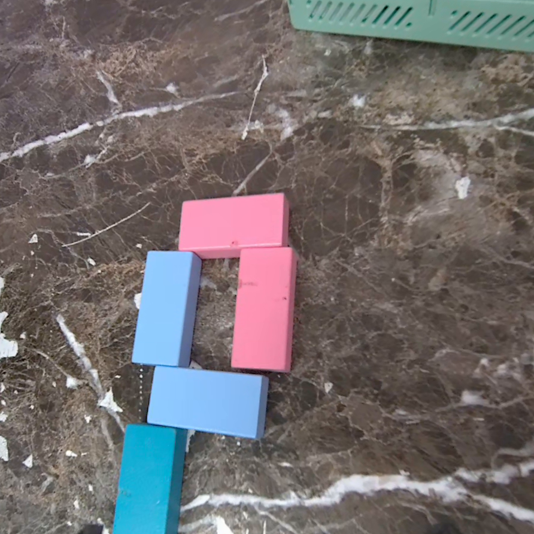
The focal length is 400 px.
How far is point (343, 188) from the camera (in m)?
0.23
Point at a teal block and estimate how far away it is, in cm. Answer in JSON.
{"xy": [147, 492], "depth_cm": 20.5}
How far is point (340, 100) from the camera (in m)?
0.24
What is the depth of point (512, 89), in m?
0.21
